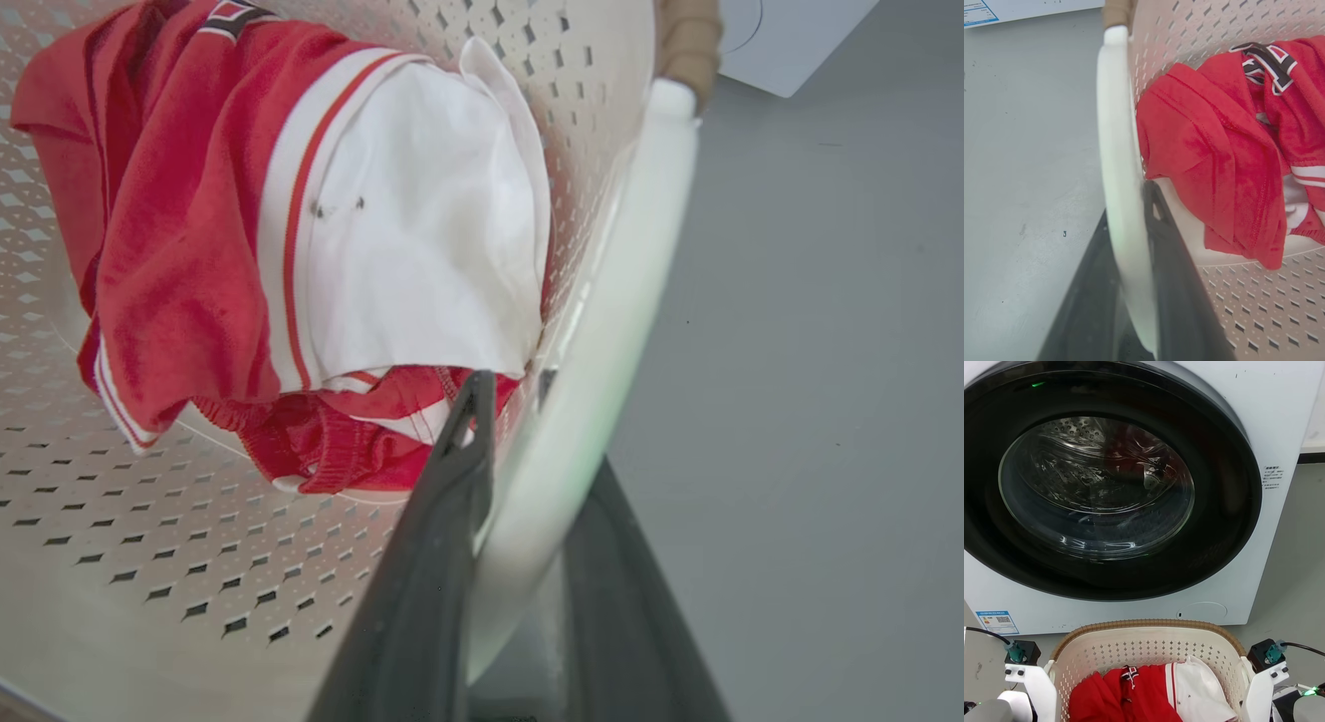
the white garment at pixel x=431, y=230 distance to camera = 18.5 cm
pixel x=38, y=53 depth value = 21.7 cm
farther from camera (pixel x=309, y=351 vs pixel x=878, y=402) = pixel x=878, y=402
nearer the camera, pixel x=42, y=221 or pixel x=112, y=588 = pixel x=112, y=588
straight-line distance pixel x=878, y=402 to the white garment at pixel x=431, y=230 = 34.6 cm
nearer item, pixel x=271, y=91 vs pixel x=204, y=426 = pixel x=271, y=91
